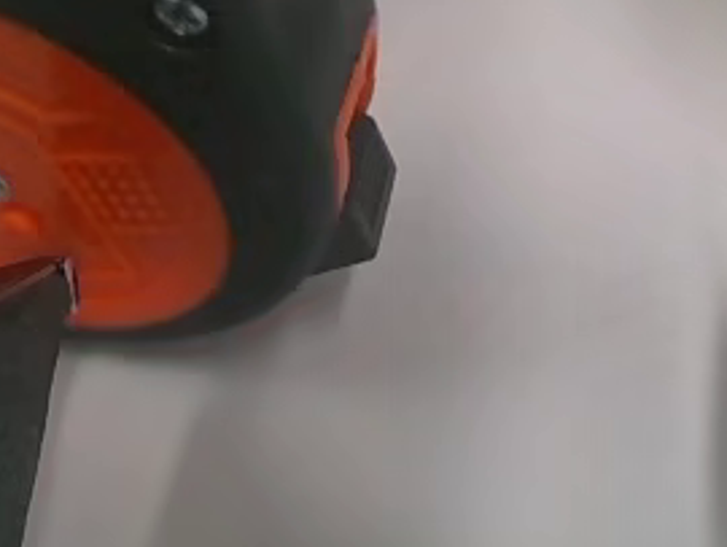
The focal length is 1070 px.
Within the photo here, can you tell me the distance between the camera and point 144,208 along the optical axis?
10.2cm

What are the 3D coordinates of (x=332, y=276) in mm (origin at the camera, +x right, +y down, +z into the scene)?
(-4, 0, 134)

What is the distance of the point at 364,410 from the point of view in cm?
12.6

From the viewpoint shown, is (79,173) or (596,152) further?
(596,152)

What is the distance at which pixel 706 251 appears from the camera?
0.131 metres

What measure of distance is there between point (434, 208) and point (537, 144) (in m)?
0.017

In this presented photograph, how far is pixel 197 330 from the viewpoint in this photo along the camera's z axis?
12.1cm

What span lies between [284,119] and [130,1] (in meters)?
0.017

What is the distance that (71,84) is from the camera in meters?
0.091

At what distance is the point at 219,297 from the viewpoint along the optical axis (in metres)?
0.113

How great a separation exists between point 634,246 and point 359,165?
1.44 inches

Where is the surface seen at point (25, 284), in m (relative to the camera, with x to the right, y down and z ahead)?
(-0.029, 0.001, 0.090)

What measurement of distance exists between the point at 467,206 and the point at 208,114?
5.4cm

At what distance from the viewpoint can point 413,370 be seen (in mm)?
128

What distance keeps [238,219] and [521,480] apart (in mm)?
45

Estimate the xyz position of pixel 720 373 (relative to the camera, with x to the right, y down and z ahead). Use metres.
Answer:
(0.041, 0.011, 0.124)

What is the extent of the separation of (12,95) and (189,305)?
32 millimetres

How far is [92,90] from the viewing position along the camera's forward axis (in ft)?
0.297

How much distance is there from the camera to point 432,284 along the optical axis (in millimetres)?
132
